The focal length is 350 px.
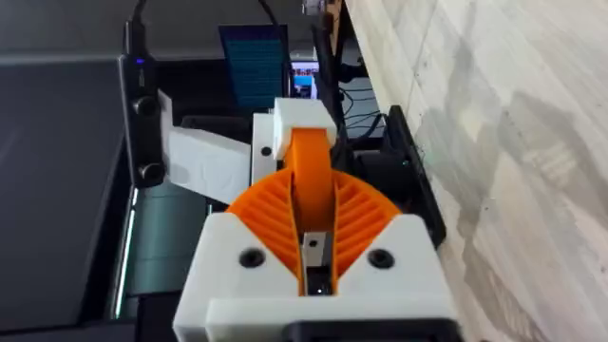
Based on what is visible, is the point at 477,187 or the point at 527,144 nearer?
the point at 527,144

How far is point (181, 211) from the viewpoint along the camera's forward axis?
10.589 feet

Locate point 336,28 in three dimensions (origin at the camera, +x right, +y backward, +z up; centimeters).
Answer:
(10.9, -131.7, 52.1)

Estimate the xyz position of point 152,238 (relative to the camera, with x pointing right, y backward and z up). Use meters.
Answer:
(-1.387, -3.097, -0.650)

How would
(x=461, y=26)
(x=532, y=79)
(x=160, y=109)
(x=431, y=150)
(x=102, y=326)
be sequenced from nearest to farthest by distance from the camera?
1. (x=532, y=79)
2. (x=160, y=109)
3. (x=461, y=26)
4. (x=431, y=150)
5. (x=102, y=326)

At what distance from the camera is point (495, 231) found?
0.919 ft

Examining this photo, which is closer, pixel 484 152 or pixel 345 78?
pixel 484 152

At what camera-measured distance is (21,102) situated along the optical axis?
3.194m

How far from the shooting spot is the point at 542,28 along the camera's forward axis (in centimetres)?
22.0

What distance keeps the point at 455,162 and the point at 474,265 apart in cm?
9.7

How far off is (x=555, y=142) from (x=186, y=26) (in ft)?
11.498

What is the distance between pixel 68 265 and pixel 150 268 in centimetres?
64.7

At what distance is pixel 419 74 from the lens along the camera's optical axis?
16.11 inches

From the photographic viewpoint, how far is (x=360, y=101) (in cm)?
270.4

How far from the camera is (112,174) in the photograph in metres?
2.886

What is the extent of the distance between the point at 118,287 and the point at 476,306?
3029mm

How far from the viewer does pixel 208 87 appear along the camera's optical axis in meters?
3.570

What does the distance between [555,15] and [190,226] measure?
128.95 inches

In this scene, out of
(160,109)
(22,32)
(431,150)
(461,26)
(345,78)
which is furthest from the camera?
(22,32)

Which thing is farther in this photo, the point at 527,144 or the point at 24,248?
the point at 24,248

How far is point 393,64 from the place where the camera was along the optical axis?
49.8cm

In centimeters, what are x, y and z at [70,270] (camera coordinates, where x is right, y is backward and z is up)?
(-167.8, -245.2, -73.8)

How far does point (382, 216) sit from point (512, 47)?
0.191 meters
